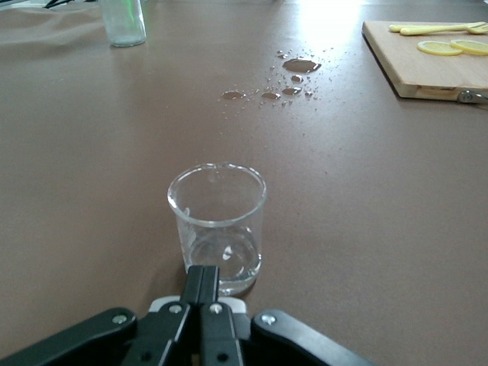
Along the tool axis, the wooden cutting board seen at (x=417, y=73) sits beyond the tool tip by 23.9 cm.
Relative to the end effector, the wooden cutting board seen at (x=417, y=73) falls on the right.
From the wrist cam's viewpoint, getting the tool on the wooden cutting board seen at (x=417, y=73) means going up.
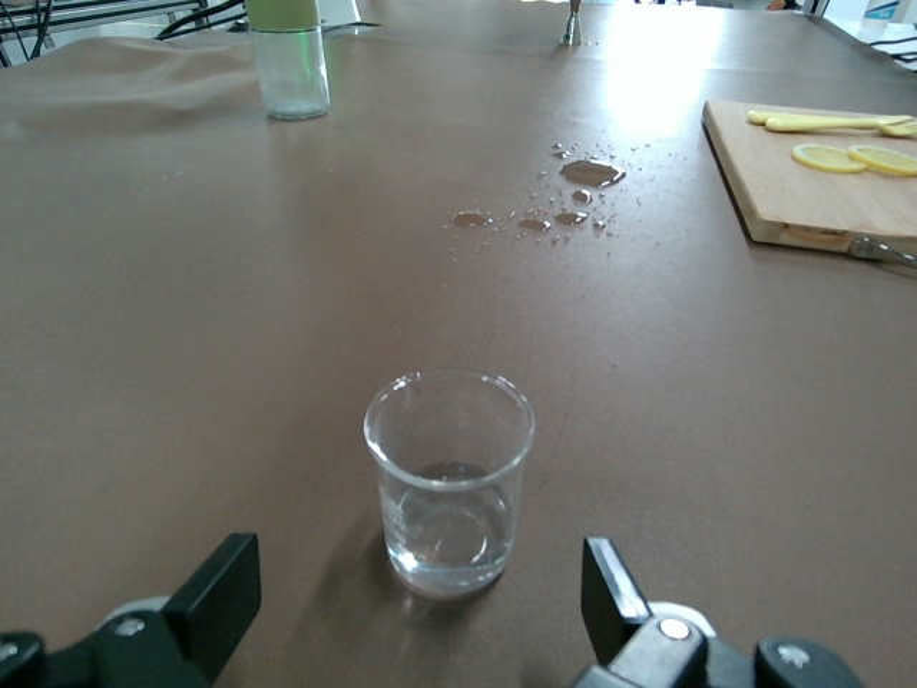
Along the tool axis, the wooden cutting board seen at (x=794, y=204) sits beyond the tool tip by 24.3 cm.
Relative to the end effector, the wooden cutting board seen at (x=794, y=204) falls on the right.
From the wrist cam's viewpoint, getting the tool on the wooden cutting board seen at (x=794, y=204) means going up.
